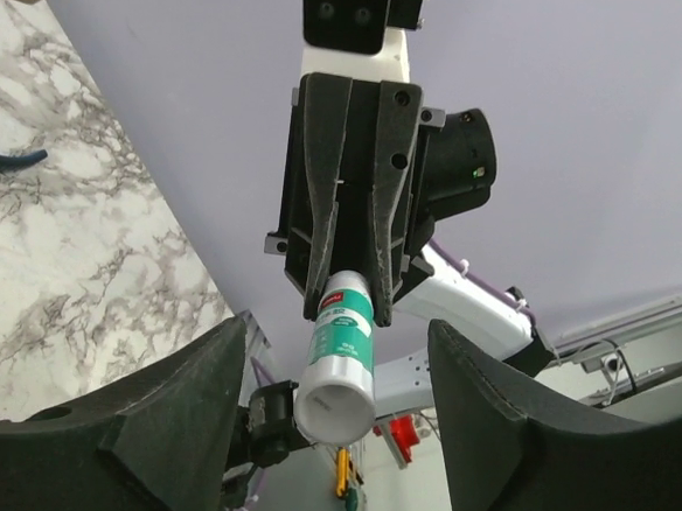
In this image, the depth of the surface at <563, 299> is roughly 82.8 cm.
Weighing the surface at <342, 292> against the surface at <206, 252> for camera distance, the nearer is the surface at <342, 292>.
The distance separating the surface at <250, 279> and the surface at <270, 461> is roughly 37.3 cm.
